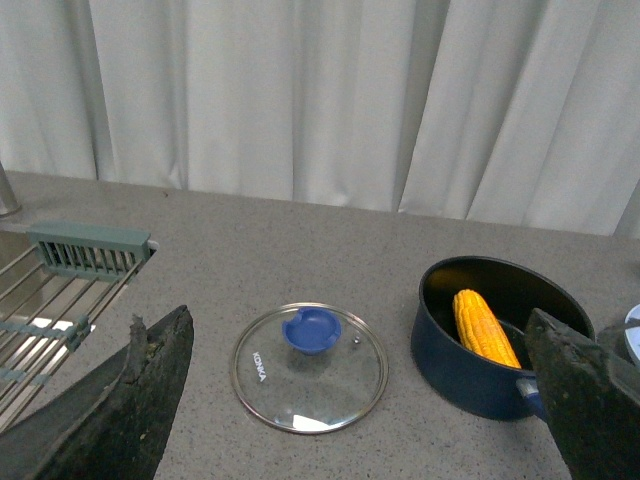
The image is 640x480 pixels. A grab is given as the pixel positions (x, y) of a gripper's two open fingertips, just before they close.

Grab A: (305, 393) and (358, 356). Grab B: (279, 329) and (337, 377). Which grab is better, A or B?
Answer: B

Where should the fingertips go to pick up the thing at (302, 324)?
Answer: [[271, 345], [348, 350]]

